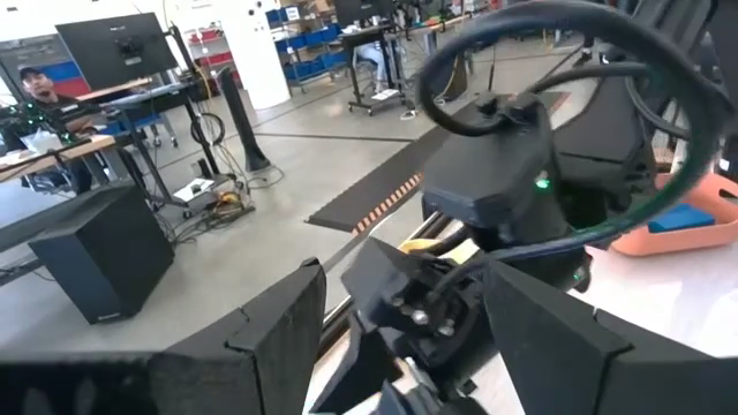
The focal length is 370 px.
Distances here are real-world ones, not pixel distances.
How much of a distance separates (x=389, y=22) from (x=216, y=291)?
346.2cm

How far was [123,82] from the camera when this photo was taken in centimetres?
266.6

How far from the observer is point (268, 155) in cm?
412.4

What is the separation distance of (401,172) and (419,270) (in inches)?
110.13

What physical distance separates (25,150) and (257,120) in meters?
3.331

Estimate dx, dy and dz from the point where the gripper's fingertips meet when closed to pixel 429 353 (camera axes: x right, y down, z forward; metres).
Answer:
(0.024, 0.065, 0.109)

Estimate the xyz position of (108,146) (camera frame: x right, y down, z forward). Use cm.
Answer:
(-173.4, -42.2, 243.6)

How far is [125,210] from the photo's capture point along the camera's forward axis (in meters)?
2.185

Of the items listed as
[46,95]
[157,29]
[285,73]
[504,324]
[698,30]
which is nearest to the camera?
[504,324]

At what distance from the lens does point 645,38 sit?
0.107 metres

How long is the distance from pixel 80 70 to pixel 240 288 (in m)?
1.815

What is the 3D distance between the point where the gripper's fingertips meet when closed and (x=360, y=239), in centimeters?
218.7

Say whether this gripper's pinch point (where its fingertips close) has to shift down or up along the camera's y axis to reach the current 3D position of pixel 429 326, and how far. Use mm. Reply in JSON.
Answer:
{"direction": "down", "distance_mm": 43}

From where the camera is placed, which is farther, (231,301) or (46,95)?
(46,95)

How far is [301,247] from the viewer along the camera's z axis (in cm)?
235.5

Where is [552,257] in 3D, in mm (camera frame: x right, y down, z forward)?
(106, 27, 218)

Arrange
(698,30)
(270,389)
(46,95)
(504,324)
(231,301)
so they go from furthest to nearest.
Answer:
(46,95) → (231,301) → (698,30) → (504,324) → (270,389)

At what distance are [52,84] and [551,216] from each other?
10.978ft

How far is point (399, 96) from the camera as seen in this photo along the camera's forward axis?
456.2 cm

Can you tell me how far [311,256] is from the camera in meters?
2.246

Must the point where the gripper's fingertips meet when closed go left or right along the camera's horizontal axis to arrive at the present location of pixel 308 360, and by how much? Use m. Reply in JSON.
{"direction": "left", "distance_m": 0.025}

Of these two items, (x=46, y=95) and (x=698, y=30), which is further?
(x=46, y=95)

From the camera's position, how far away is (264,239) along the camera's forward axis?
2553 millimetres

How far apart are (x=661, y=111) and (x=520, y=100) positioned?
13.8 centimetres

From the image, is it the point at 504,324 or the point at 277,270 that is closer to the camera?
the point at 504,324

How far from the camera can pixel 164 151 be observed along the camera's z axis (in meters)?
4.222

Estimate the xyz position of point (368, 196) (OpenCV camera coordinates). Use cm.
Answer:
(-2.8, -10.6, 274.1)
